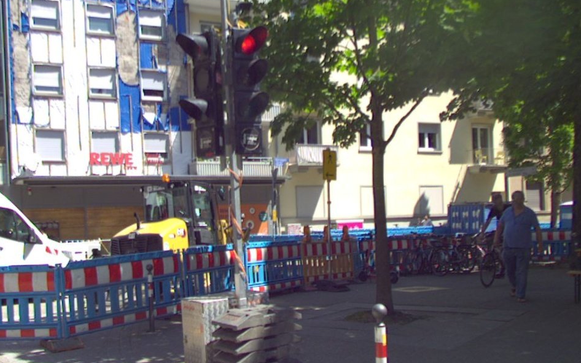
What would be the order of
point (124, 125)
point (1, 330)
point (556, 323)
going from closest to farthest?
1. point (556, 323)
2. point (1, 330)
3. point (124, 125)

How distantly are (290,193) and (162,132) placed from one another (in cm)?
717

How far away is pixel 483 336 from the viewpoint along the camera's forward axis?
24.7 ft

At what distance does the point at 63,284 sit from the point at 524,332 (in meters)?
5.72

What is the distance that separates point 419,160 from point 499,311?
2619 centimetres

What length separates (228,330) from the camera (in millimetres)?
8241

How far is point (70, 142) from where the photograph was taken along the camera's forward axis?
84.5ft

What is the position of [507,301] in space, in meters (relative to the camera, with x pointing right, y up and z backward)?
(3.50, -1.91, -10.40)

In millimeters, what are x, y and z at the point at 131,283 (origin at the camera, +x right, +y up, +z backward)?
(-2172, -1349, -8120)

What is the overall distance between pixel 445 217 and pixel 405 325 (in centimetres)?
2835

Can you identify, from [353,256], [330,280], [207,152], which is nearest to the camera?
[330,280]

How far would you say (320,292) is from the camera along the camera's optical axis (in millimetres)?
12700

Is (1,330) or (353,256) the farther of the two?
(353,256)

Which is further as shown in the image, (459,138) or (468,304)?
(459,138)

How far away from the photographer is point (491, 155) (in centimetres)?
3643

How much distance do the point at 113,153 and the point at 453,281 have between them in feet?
55.2

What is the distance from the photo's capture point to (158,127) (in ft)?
91.1

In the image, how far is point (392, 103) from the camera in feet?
30.4

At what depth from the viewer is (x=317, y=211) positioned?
31.6 metres

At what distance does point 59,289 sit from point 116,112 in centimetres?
2049

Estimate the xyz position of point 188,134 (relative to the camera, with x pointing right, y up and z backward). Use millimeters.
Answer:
(-4810, 2115, -28512)

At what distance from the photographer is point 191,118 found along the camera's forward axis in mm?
28653
